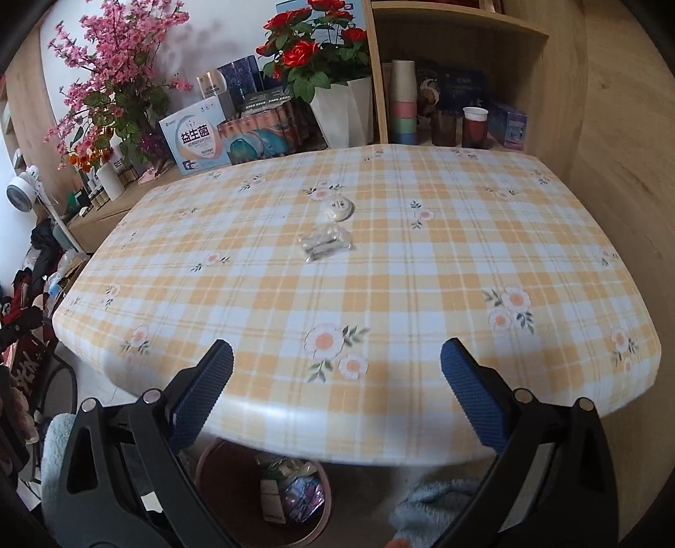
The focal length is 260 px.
point 381,428 observed depth: 18.4 cm.
true distance point 330,218 to point 381,428: 29.0 cm.
point 330,218 vs point 412,331 farther: Point 330,218.
point 369,369 vs point 168,284 nearer camera: Point 369,369.
point 127,251 camera range: 44.5 cm.
point 364,56 z distance from camera: 42.7 cm.
